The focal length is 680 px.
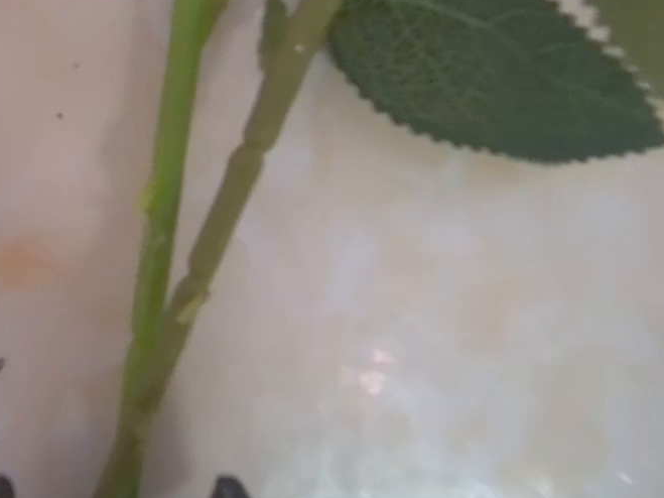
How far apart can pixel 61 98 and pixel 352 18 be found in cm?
4.3

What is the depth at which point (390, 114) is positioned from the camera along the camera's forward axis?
0.102 meters

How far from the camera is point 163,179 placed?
100 mm

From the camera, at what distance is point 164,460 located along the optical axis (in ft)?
0.354

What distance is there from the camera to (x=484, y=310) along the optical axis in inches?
4.74

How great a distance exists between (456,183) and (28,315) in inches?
2.69

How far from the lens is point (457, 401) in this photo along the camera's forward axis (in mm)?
122

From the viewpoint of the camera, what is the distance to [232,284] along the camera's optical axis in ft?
0.350

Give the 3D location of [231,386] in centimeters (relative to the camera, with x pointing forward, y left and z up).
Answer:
(11.0, 1.6, -2.0)

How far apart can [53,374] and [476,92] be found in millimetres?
72

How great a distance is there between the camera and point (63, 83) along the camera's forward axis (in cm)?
9.3

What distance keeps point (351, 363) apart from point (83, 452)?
0.142 feet

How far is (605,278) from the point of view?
0.126 meters

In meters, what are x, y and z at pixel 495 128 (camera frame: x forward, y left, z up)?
(0.104, -0.021, 0.016)

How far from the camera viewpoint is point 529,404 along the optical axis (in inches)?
4.94

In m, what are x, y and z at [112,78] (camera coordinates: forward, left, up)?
(0.095, 0.032, 0.023)

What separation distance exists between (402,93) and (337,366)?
0.041 meters

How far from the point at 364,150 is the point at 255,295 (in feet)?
0.087
